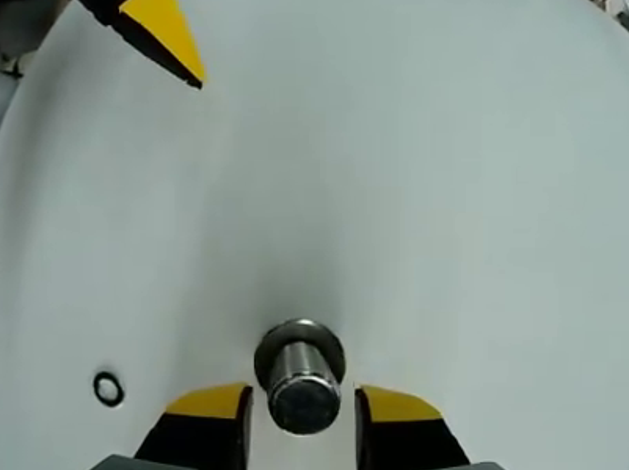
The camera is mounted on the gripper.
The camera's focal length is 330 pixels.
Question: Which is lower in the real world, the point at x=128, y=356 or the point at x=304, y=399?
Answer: It's the point at x=128, y=356.

